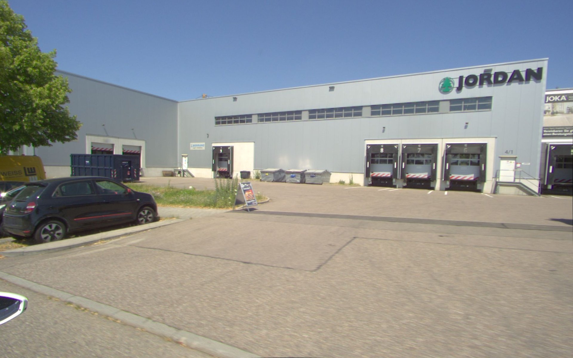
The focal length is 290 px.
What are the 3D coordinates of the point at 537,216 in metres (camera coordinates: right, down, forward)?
(7.43, 0.91, 8.70)

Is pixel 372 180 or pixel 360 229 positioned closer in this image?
pixel 360 229

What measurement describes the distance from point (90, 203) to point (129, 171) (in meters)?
21.3

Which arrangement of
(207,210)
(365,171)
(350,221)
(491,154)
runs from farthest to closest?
1. (365,171)
2. (491,154)
3. (207,210)
4. (350,221)

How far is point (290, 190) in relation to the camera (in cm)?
2081

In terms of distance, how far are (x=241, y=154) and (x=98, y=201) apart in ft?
108

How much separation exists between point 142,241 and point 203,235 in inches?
55.1

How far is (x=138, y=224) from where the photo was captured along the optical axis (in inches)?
336

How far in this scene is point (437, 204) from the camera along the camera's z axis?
12317 mm

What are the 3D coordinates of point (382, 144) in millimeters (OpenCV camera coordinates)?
(10077, -4058, 30852)

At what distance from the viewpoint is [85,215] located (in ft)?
24.9

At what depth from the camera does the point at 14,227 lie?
691 centimetres

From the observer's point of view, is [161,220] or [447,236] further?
[161,220]

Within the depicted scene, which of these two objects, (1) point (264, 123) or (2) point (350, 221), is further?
(1) point (264, 123)

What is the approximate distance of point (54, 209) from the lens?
6977 millimetres

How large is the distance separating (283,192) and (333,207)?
8.03m

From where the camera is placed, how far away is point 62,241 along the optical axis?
6658mm

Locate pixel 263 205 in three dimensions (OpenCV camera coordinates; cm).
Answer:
(-96, 84, 1209)

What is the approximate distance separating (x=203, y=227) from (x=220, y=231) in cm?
80

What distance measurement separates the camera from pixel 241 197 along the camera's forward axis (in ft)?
38.7

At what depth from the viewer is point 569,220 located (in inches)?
308

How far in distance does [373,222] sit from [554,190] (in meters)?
29.0

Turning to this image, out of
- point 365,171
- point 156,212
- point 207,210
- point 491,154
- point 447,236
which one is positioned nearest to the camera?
point 447,236
